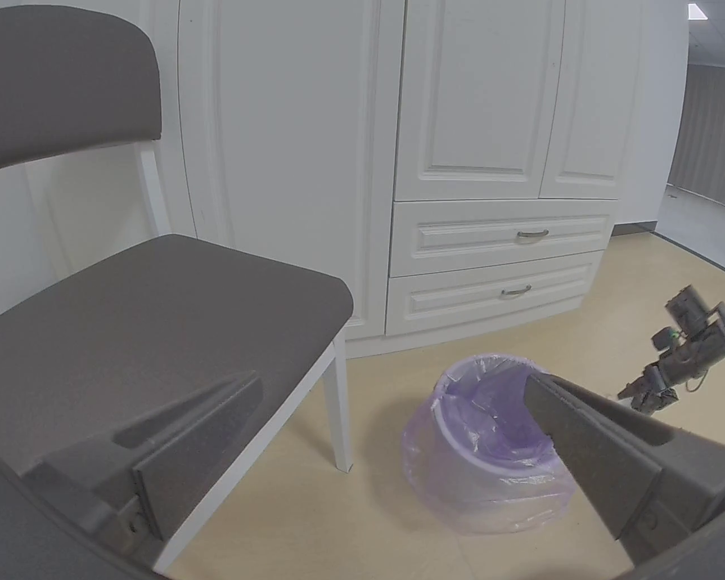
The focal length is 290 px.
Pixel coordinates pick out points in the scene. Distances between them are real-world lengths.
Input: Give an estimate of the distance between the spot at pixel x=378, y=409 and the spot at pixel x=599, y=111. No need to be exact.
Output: Measured in 3D, the distance from the spot at pixel x=378, y=409 to the spot at pixel x=599, y=111 is 96 centimetres.
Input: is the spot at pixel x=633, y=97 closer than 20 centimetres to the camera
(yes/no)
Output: no
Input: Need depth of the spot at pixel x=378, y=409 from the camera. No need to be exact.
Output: Along the camera's viewing axis, the spot at pixel x=378, y=409 is 69 centimetres out.
